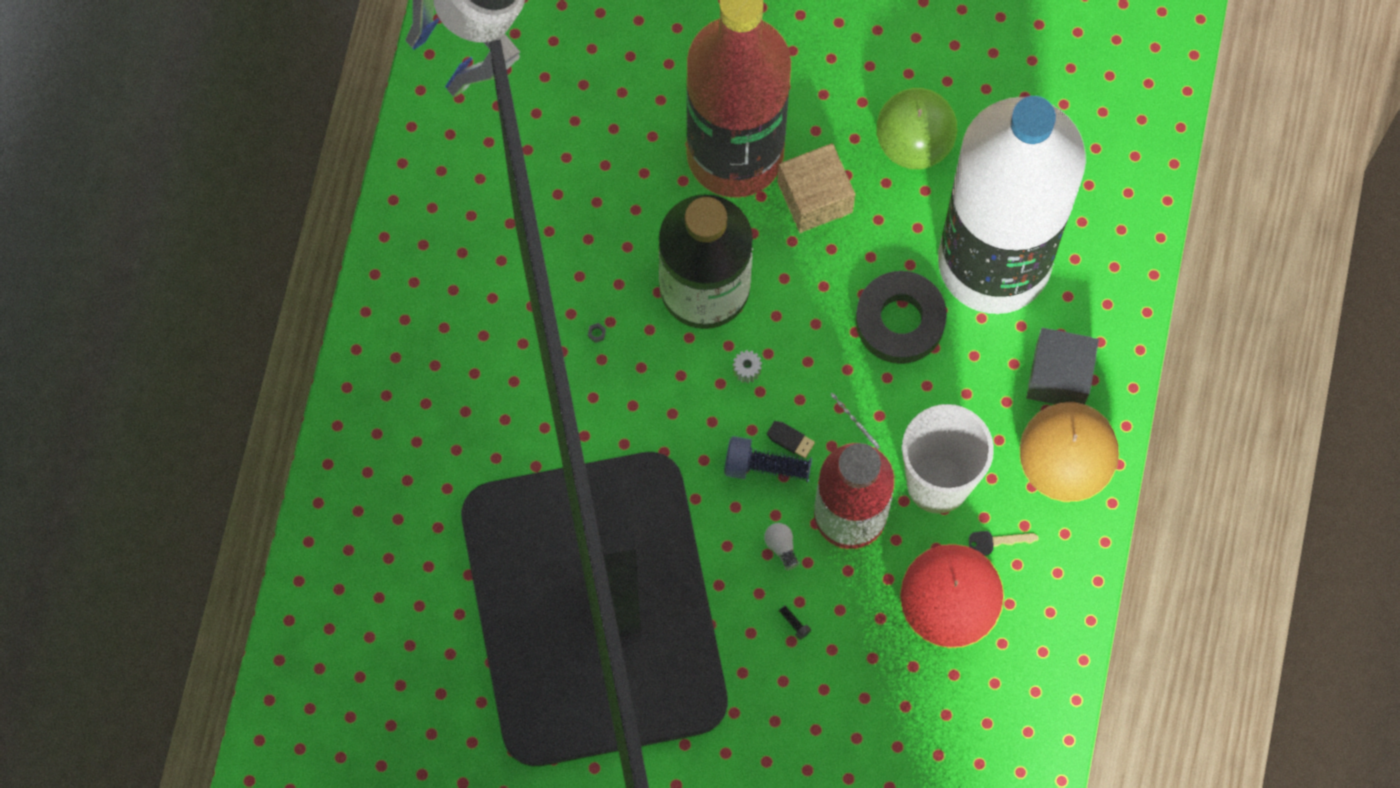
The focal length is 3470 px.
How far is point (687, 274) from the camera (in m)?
2.548
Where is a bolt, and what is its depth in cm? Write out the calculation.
Pixel: (761, 461)
Opposite edges: (726, 455), (809, 470)
Size in the image = √((809 − 726)² + (470 − 455)²) = 84 px
Physical size ≈ 6.3 cm
Distance from the camera = focal length × physical size / size in the image = 3470 × 6.3 / 84 = 260.2 cm
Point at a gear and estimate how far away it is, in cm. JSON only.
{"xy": [745, 372], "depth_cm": 263.2}
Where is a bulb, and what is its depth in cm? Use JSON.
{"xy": [781, 544], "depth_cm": 259.4}
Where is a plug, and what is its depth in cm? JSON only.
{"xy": [789, 438], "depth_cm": 262.7}
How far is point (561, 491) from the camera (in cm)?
261.3
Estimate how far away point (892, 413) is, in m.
2.641
